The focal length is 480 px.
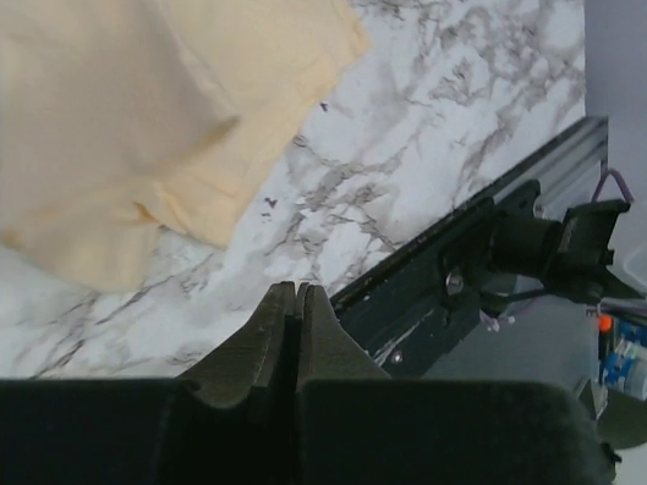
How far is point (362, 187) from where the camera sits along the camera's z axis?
0.378 m

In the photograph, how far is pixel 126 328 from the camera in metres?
0.269

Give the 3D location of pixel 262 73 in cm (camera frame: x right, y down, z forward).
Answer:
(-3.8, -10.6, 29.7)

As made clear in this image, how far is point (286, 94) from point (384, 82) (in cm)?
9.7

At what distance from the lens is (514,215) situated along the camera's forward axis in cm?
51.2

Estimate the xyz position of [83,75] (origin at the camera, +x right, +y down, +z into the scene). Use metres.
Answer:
(-0.117, -0.082, 0.230)

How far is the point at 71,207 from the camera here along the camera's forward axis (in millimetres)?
237

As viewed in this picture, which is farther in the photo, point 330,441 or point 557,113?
point 557,113

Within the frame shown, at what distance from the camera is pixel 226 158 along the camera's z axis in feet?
0.958

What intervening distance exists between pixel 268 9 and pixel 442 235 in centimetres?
26.2

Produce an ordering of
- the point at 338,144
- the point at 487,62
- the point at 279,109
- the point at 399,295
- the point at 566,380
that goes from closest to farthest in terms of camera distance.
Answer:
the point at 279,109 < the point at 338,144 < the point at 399,295 < the point at 487,62 < the point at 566,380

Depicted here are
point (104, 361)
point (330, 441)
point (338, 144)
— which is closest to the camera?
point (330, 441)

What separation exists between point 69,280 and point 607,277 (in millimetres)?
400

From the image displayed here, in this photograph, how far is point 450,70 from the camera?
16.81 inches

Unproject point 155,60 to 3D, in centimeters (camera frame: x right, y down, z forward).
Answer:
(-8.9, -9.7, 25.2)

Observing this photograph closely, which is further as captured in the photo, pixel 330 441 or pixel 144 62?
pixel 144 62

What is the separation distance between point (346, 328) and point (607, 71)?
531 millimetres

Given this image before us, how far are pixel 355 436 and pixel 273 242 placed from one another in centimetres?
29.9

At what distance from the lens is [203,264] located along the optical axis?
0.966 feet

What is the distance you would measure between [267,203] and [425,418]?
29.2 centimetres

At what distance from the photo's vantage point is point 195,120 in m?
0.273

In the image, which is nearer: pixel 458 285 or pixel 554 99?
pixel 458 285

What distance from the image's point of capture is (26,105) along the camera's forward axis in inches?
8.52
